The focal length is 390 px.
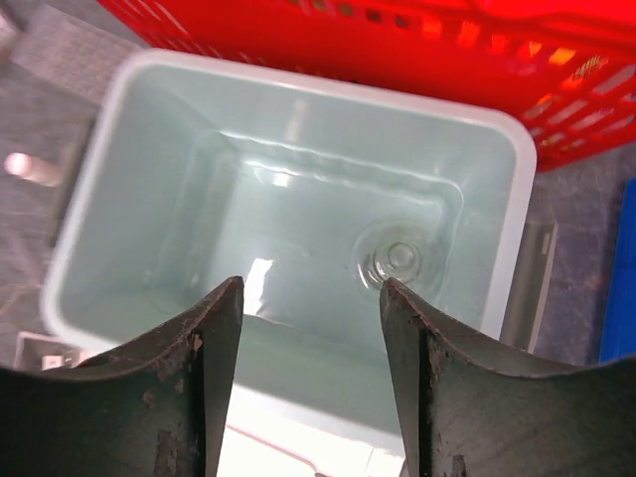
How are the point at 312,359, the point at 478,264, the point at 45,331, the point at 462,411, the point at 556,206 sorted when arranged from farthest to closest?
the point at 45,331 → the point at 556,206 → the point at 312,359 → the point at 478,264 → the point at 462,411

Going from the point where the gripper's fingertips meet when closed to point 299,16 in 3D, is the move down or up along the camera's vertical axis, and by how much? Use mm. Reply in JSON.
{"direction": "up", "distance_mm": 147}

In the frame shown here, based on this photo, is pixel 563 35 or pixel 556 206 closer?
pixel 563 35

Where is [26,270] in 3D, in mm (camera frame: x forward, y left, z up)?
(430, 324, -34)

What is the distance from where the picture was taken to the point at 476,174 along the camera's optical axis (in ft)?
0.95

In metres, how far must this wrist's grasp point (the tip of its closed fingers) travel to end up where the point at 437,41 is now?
0.15

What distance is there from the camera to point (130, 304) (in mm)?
323

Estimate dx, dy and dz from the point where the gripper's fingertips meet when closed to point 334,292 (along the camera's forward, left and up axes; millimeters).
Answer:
(228, -20, -33)

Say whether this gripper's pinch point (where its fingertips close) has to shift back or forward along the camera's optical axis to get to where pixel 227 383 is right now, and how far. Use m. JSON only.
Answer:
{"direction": "back", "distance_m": 0.028}

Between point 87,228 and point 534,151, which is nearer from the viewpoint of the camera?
point 534,151

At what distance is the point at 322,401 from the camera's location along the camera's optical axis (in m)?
0.24

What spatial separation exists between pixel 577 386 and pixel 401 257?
33.4 cm

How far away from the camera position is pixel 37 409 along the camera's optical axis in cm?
4.4

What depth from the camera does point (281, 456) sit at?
36.4 cm

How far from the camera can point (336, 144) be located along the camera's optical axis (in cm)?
32.9

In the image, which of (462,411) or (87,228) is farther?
(87,228)

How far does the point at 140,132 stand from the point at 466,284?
0.877 feet

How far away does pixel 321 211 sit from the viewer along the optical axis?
1.278 ft

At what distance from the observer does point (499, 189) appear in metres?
0.25

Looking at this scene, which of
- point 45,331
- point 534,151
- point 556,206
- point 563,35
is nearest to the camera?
point 563,35

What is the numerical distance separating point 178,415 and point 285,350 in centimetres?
27.5

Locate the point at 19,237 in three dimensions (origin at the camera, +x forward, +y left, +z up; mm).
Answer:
(437, 337, 3)

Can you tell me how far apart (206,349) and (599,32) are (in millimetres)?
183

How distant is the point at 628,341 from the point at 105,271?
1.360 ft

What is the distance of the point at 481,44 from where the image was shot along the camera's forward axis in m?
0.20

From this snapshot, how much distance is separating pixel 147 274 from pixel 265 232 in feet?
0.39

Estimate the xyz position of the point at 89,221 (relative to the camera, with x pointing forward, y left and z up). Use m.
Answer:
(0.274, 0.160, 0.013)
